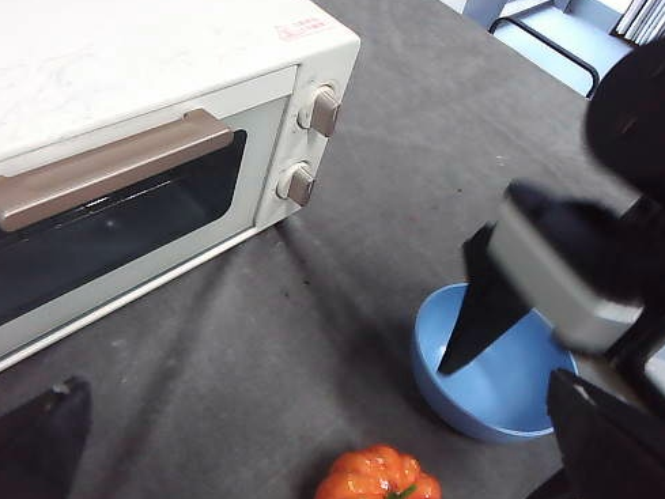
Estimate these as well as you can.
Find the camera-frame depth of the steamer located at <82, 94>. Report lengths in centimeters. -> 32 cm
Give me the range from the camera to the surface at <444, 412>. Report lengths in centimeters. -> 47 cm
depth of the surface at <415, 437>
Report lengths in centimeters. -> 48 cm
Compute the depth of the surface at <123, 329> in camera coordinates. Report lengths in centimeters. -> 47 cm
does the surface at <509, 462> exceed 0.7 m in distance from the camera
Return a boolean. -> False
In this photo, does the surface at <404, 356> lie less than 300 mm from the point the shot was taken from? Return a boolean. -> False
